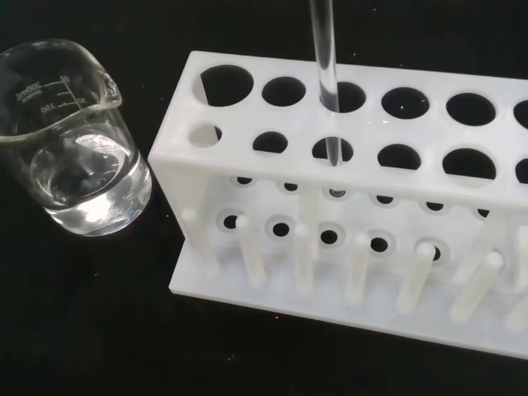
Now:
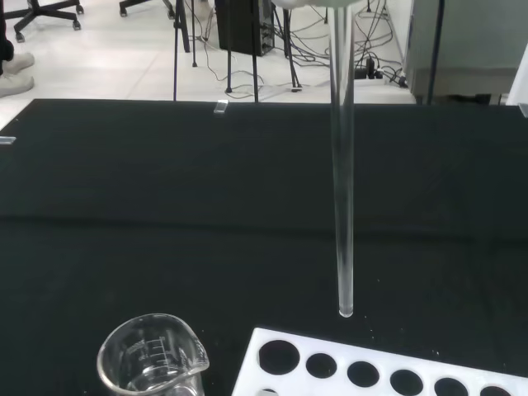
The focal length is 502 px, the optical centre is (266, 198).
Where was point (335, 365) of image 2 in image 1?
[303, 89]
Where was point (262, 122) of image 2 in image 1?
out of view
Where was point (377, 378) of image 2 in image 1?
[363, 100]
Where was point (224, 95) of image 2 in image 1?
out of view
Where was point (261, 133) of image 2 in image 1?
out of view
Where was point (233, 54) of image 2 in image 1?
out of view
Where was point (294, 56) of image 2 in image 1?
out of view
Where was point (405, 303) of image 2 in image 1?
[409, 34]
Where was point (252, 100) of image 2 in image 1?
out of view
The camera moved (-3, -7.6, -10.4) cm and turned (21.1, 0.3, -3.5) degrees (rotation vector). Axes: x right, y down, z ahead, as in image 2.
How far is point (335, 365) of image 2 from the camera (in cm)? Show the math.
Same point in image 1: (303, 89)
Lens distortion: small
Without the rotation = (303, 89) rotated by (-21.1, -0.3, 3.5) degrees = (301, 278)
Parallax in y = 278 − 365 = -87 px
Pixels from centre = 278 − 198 = 80 px
Depth = (focal length × move down − pixels from centre × move ahead) ÷ parallax = (502 × (-7.6) − 80 × (-10.4)) ÷ (-87) = (-3815.2 − (-832)) ÷ (-87) = -2983.2 ÷ (-87) = 34.3 cm
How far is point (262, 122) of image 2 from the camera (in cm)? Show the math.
Same point in image 1: out of view, so can't triangulate
Estimated depth ≈ 80.6 cm
